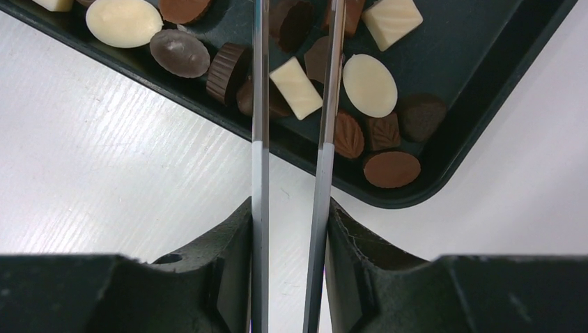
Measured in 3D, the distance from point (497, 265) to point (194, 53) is 7 inches.
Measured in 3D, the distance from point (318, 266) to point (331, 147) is 2 inches.
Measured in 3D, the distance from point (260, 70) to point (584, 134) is 9 inches.
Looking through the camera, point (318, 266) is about 5 inches away.
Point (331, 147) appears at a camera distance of 5 inches.
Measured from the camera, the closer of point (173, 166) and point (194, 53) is point (194, 53).
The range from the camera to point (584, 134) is 8 inches.
